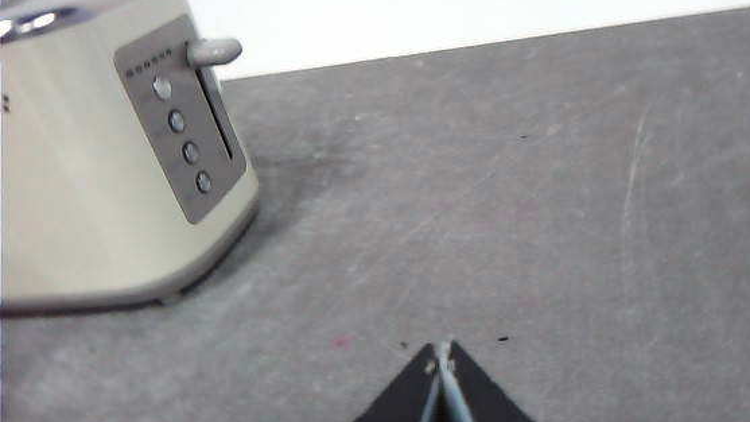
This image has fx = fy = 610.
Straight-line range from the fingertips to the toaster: 28.7 cm.
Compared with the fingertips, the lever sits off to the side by 14.4 cm to the left.
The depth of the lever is 37.1 cm.
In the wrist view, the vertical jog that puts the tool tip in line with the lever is 4.4 cm up.
